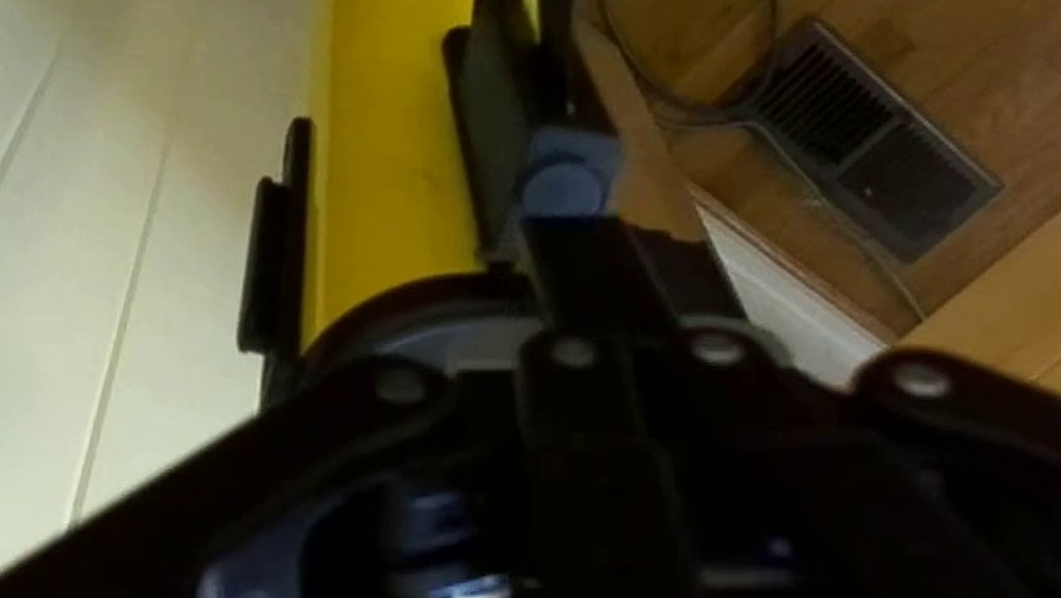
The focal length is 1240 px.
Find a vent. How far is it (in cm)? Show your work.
Pixel: (894, 171)
Edge pixels: (821, 191), (904, 101)
Apparent span = sqrt((904 - 821)**2 + (191 - 101)**2) = 122 px
True span ~ 13.0 cm
Depth = focal length * true span / apparent span = 1240 * 13.0 / 122 = 132.1 cm
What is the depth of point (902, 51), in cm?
132.8
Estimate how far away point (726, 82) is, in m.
1.349
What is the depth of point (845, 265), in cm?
145.4
